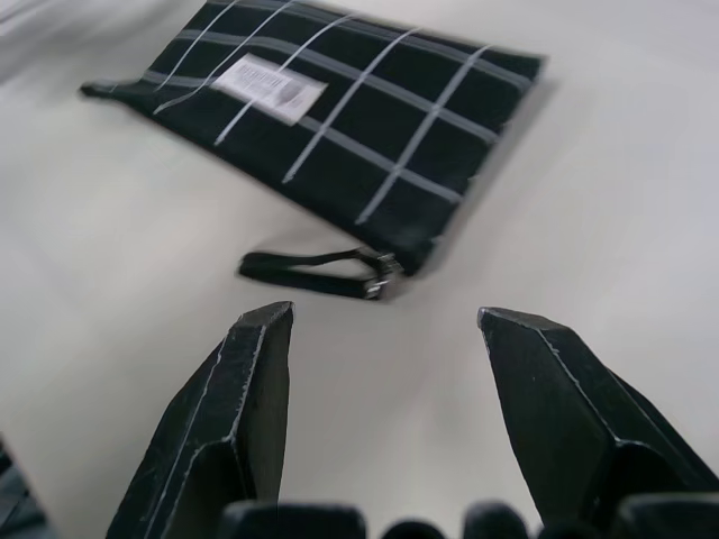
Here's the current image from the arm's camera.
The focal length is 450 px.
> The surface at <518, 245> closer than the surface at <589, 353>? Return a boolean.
false
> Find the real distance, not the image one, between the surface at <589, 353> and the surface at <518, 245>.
12.7 cm
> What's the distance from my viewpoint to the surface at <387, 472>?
13.9 cm
